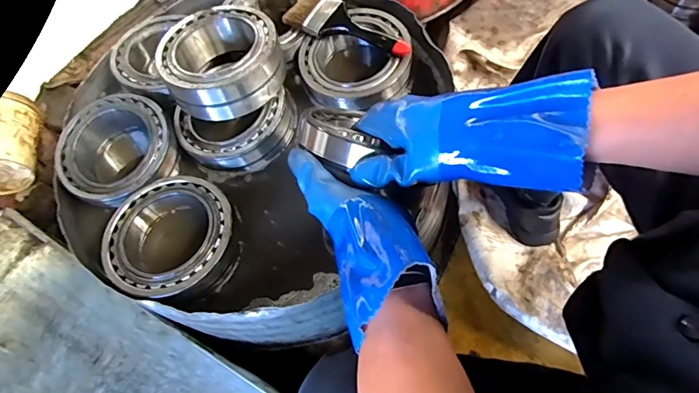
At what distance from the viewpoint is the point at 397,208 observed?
40.0 cm

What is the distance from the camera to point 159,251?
58.1cm

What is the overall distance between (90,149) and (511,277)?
0.707m

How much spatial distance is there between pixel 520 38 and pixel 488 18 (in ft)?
0.326

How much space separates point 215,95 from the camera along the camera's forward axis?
0.588 m

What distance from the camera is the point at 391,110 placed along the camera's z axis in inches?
16.01

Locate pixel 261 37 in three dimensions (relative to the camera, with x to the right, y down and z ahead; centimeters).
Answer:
(-11.7, -21.1, 59.3)

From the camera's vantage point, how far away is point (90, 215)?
0.621 m

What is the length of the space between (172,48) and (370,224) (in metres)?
0.409

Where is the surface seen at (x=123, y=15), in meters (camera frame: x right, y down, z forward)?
(-0.645, -0.516, 1.274)

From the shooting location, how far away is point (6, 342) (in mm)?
747

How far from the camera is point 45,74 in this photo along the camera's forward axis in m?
1.200

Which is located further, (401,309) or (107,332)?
(107,332)

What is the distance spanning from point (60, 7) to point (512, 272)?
1.423m

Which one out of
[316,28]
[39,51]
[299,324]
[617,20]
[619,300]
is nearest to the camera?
[619,300]

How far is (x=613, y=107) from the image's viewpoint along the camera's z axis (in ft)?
1.053

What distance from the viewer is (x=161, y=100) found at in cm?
66.1

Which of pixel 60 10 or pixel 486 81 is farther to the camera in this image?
pixel 60 10

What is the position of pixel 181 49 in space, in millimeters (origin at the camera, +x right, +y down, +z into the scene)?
(-226, -197, 598)

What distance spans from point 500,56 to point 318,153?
691 millimetres

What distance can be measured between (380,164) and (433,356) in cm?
16.8

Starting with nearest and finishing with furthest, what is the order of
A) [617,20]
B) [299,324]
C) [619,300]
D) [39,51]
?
[619,300] < [617,20] < [299,324] < [39,51]

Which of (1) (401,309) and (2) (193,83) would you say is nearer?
(1) (401,309)
